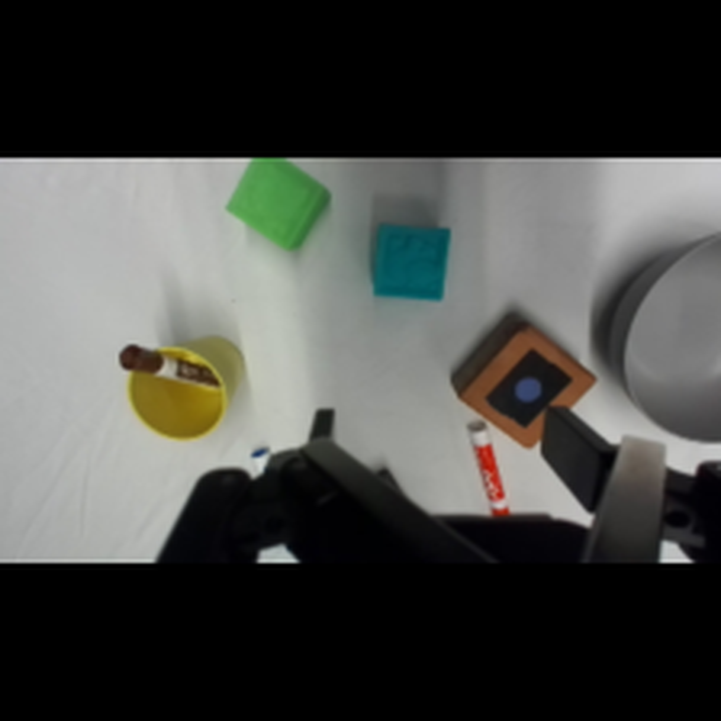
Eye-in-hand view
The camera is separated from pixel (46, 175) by 0.343 m.
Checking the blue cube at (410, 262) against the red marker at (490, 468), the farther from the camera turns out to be the red marker.
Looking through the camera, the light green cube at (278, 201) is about 0.296 m away.
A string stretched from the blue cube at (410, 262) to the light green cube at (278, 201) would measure 0.111 m.
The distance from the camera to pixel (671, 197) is 0.335 m.
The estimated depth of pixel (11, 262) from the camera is 0.366 m.
